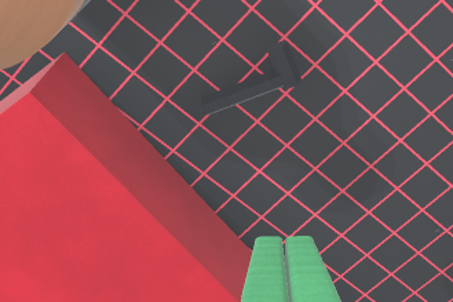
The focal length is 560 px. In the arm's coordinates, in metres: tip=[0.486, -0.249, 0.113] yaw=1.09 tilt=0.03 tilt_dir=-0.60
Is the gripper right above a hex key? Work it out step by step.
Hex key: at (259, 83)
Where the gripper would land: (267, 72)
Offset right in the picture ≈ -0.004 m
Offset up in the picture ≈ -0.004 m
Picture right, in the arm's axes = (cos(yaw), sin(yaw)) = (cos(1.09), sin(1.09)) = (0.462, 0.887)
Picture up, in the arm's axes = (-sin(yaw), cos(yaw)) = (-0.887, 0.462)
Move = offset right × picture right + offset up × picture up = -0.004 × (0.462, 0.887) + (-0.004) × (-0.887, 0.462) = (0.002, -0.005) m
Goal = tip + move = (0.486, -0.249) + (0.002, -0.005) = (0.488, -0.254) m
Length of the move = √(0.002² + (-0.005)²) = 0.005 m
Lined up (within 0.02 m)? 0.005 < 0.02, so yes
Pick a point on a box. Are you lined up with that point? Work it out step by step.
Box: at (40, 268)
Where the gripper would land: (267, 72)
Offset right in the picture ≈ -0.092 m
Offset up in the picture ≈ -0.068 m
Picture right, in the arm's axes = (cos(yaw), sin(yaw)) = (cos(1.09), sin(1.09)) = (0.462, 0.887)
Picture up, in the arm's axes = (-sin(yaw), cos(yaw)) = (-0.887, 0.462)
Move = offset right × picture right + offset up × picture up = -0.092 × (0.462, 0.887) + (-0.068) × (-0.887, 0.462) = (0.018, -0.113) m
Goal = tip + move = (0.486, -0.249) + (0.018, -0.113) = (0.504, -0.362) m
Length of the move = √(0.018² + (-0.113)²) = 0.114 m
Lined up (within 0.02 m)? 0.114 ≥ 0.02, so no
